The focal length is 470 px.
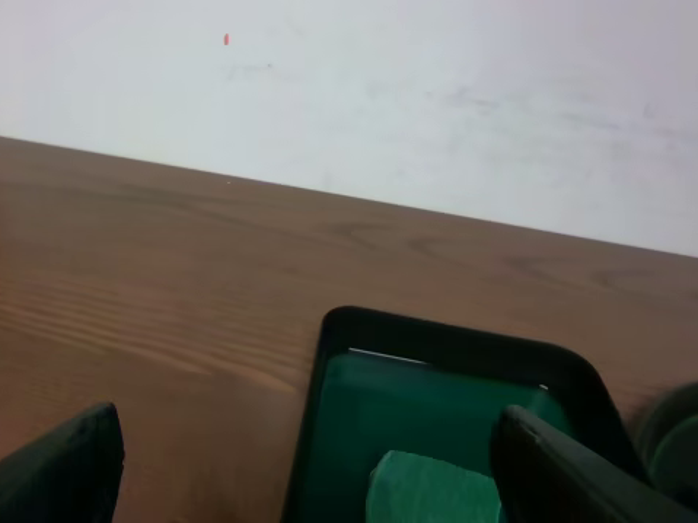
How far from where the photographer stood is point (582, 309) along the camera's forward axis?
47.0 cm

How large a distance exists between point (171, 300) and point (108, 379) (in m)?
0.093

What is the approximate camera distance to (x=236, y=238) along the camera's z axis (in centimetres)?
48.1

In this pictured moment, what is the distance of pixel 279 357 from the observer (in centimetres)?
34.3

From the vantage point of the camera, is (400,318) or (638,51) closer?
(400,318)

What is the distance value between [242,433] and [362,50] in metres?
0.422

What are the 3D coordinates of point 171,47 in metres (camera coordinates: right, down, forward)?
(-0.210, -0.252, 0.538)

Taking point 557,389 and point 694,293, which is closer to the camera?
point 557,389

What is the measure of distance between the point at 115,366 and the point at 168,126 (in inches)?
14.88

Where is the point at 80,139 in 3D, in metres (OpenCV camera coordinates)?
(-0.361, -0.165, 0.604)

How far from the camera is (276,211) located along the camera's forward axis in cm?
54.4

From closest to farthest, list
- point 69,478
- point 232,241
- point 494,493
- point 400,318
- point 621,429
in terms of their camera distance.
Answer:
point 69,478 < point 494,493 < point 621,429 < point 400,318 < point 232,241

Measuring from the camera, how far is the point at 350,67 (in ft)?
1.751

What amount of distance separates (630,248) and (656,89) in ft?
0.617

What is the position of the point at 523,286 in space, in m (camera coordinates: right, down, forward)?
(0.173, 0.025, 0.489)

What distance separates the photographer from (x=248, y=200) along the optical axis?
56.0 cm

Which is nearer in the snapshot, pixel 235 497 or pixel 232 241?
pixel 235 497

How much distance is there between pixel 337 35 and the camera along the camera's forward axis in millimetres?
519

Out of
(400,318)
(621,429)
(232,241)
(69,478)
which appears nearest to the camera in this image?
(69,478)

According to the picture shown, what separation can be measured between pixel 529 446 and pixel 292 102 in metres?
0.533

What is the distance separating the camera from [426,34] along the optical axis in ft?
1.680

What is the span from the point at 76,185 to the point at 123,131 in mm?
110

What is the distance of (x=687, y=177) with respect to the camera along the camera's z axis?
571mm
